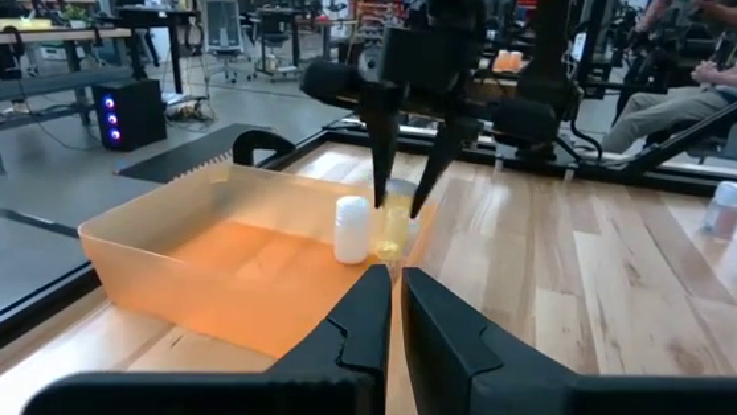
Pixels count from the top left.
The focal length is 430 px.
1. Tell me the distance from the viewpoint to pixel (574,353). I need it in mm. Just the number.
329
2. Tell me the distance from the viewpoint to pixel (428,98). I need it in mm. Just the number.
320
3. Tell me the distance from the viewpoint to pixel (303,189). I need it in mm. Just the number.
455
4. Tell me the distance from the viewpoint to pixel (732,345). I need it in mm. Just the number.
344
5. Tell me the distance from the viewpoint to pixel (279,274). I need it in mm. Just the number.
406
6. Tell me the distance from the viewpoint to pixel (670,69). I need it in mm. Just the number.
1405
